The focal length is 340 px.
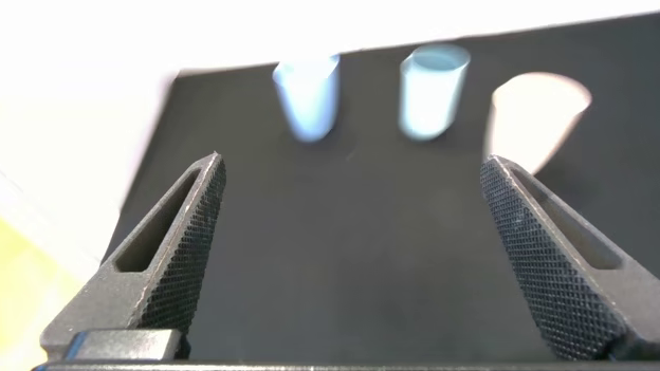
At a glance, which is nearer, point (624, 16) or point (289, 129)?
point (289, 129)

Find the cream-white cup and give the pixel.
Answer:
[531,114]

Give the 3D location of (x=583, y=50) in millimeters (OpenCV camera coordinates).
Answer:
(483, -259, 656)

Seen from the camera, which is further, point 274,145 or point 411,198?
point 274,145

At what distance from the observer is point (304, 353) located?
308 mm

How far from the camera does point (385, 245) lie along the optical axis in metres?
0.381

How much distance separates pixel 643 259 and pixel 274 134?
468mm

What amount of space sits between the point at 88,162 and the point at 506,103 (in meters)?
0.526

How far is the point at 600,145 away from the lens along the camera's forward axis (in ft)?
1.514

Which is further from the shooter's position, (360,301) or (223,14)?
(223,14)

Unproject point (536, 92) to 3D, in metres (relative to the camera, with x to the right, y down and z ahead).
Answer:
(0.232, -0.105, 0.386)

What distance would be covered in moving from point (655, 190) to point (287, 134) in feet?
1.551

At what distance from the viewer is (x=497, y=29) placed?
2.351ft

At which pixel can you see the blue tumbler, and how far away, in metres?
[306, 94], 0.448 metres

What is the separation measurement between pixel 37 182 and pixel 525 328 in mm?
520

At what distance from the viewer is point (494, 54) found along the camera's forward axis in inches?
26.04

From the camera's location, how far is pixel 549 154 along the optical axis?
39.2 centimetres

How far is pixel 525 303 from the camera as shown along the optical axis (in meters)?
0.326

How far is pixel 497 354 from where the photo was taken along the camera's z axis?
0.971 feet

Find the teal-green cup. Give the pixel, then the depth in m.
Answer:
(432, 89), 0.417 m
